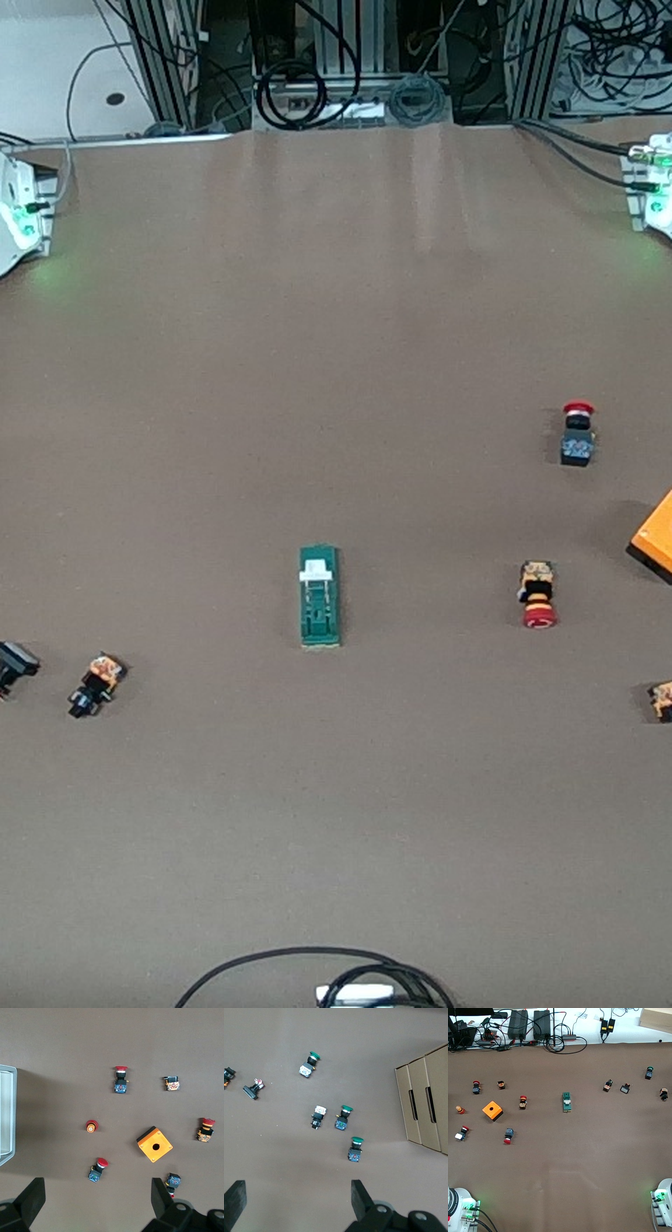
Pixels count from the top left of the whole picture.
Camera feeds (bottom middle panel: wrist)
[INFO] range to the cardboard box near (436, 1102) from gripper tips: 40 centimeters.
